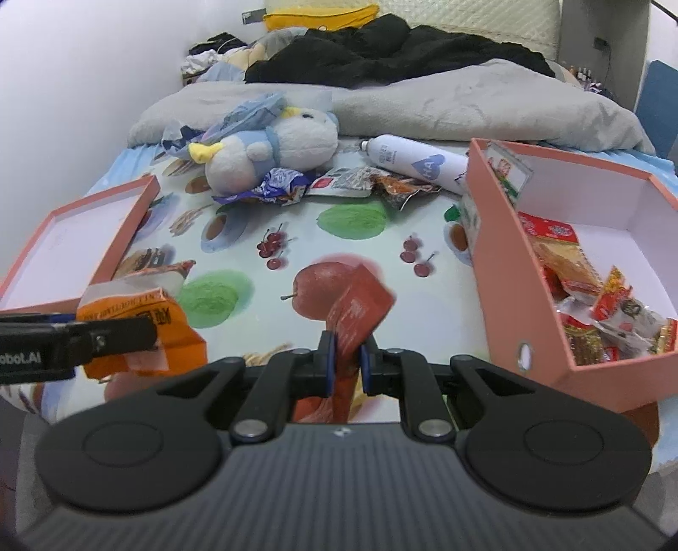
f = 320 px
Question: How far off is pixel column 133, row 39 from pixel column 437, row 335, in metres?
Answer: 1.729 m

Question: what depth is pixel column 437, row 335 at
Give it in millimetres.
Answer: 288 mm

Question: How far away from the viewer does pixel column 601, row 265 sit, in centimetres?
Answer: 32.9 cm

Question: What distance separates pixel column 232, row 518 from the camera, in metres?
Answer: 0.032 m

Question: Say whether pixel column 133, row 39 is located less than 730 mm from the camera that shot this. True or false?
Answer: false

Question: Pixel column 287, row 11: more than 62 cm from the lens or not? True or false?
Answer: true

